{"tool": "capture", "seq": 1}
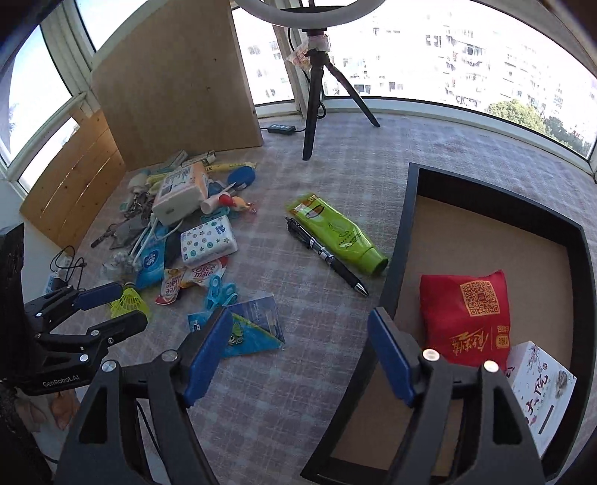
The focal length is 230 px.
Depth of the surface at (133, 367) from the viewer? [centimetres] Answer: about 6.4 cm
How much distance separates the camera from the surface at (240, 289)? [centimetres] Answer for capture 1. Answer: about 26.8 cm
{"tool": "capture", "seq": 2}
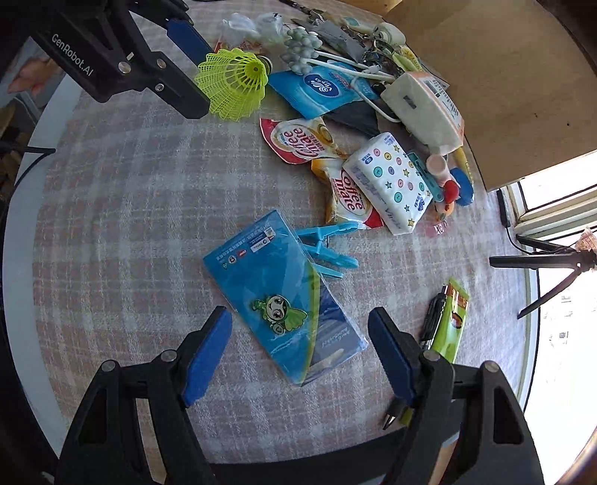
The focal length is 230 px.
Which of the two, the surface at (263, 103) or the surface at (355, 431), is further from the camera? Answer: the surface at (263, 103)
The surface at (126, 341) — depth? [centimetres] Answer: about 11.2 cm
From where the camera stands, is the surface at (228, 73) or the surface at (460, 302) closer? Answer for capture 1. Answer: the surface at (460, 302)
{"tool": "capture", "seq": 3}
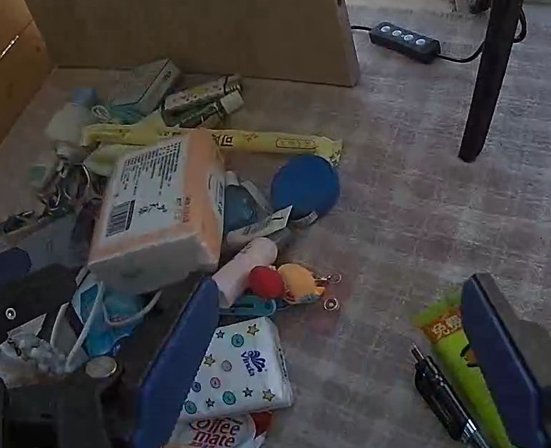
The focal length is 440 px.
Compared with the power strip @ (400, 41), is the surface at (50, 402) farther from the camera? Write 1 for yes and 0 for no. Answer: 0
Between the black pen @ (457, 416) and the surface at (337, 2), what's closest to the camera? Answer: the black pen @ (457, 416)
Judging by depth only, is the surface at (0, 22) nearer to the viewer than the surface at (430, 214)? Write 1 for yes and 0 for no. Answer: 0
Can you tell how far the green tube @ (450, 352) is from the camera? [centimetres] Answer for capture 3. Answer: about 21.7 cm
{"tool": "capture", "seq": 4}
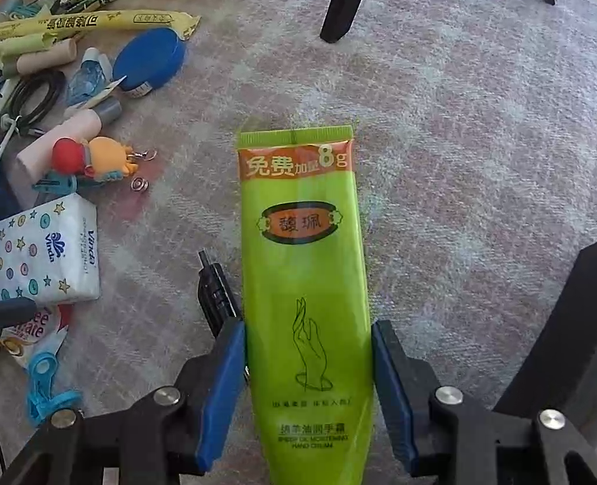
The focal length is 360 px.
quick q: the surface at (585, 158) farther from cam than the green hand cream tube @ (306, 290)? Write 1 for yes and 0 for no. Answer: 1
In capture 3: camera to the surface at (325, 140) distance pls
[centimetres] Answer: about 32.6 cm
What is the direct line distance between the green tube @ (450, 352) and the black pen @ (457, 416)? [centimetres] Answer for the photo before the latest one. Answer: about 3.7 cm
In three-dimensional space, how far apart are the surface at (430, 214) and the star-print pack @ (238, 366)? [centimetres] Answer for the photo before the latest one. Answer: about 15.0 cm
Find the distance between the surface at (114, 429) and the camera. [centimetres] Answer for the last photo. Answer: about 6.9 cm
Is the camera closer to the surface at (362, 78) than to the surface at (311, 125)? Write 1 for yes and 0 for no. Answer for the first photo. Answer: 0
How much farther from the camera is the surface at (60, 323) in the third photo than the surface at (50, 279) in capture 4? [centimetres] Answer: 18.5 cm
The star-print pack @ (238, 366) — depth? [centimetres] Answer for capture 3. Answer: about 24.3 cm
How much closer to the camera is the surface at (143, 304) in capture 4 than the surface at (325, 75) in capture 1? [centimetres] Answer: 24.1 cm
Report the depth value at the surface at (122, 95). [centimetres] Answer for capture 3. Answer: about 43.9 cm
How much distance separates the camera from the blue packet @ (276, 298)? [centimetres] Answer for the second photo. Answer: about 13.4 cm
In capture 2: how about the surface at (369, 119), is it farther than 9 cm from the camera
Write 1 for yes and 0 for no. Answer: 1
